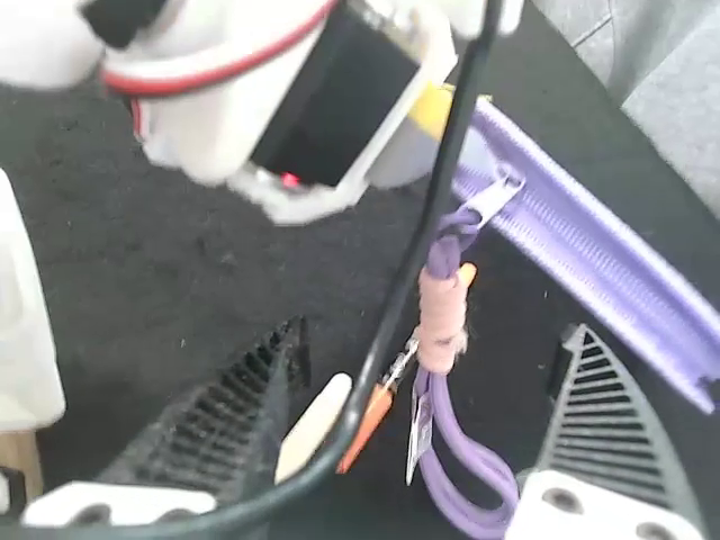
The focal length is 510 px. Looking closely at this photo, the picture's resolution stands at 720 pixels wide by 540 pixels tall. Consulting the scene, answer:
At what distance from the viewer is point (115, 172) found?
25.7 centimetres

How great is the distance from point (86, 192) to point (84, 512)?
8.30 inches

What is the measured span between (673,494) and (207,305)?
0.19 meters

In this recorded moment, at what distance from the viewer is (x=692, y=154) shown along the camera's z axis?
0.47m

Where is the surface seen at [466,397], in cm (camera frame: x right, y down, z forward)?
(4.7, 6.2, 24.6)

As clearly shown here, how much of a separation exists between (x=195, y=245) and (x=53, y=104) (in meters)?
0.12

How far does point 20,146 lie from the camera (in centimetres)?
24.9

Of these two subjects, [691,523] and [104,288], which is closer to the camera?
[691,523]

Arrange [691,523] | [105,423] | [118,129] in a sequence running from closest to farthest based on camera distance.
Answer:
[691,523] → [105,423] → [118,129]

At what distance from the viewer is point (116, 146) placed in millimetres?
266

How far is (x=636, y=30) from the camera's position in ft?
1.63

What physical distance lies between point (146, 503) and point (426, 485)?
6.50 inches

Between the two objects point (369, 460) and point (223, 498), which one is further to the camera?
point (369, 460)

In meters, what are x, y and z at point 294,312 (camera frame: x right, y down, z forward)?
(-0.035, 0.020, 0.240)

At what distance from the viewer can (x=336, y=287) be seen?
25.5 cm

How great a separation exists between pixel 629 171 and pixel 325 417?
338 mm

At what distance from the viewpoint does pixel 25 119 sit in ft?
0.85

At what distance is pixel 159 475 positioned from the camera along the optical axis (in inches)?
3.27

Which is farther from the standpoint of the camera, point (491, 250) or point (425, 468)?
point (491, 250)

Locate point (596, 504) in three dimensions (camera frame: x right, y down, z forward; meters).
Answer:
(0.033, 0.034, 0.074)

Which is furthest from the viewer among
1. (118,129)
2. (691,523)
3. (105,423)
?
(118,129)

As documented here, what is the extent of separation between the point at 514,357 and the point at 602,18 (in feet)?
1.38

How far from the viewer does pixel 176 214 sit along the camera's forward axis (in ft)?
0.83
